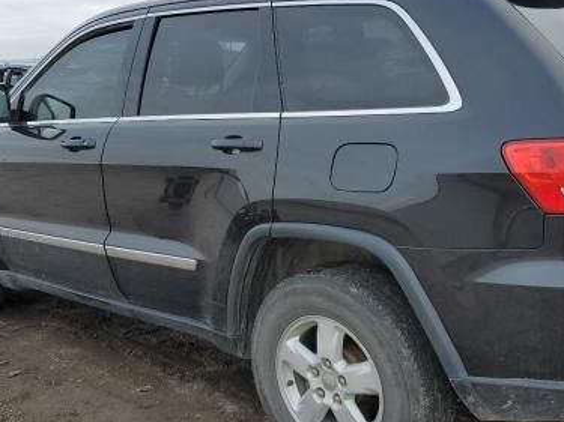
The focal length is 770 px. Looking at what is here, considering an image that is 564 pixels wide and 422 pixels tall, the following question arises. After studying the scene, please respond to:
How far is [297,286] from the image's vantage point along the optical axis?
2807 mm

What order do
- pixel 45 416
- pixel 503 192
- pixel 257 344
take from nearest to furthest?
pixel 503 192
pixel 257 344
pixel 45 416

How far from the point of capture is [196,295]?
3.27 metres

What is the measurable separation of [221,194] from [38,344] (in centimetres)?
202

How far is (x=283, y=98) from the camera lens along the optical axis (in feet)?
9.58

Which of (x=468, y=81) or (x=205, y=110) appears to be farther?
(x=205, y=110)

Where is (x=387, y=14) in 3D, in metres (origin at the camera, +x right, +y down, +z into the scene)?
(0.36, -0.68, 2.66)

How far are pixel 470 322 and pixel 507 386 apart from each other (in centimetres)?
24

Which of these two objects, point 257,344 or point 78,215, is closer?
point 257,344

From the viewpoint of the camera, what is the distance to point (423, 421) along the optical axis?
2.56 m

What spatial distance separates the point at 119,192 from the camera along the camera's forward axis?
3520 millimetres

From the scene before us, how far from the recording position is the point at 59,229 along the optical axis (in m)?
3.94

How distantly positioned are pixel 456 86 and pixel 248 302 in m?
1.23

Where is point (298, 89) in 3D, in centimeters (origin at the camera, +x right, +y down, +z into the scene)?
(6, -46, 288)

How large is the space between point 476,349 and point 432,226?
1.35 ft

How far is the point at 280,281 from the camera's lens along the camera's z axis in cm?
302

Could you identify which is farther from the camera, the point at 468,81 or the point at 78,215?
the point at 78,215

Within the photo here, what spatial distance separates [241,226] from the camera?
298 cm

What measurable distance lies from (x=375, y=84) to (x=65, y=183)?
1867mm

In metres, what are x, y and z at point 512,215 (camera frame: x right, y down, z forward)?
(0.68, 0.01, 2.25)

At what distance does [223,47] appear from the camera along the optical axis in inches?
129

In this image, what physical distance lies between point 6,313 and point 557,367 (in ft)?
12.5

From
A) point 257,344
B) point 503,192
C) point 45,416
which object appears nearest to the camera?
point 503,192
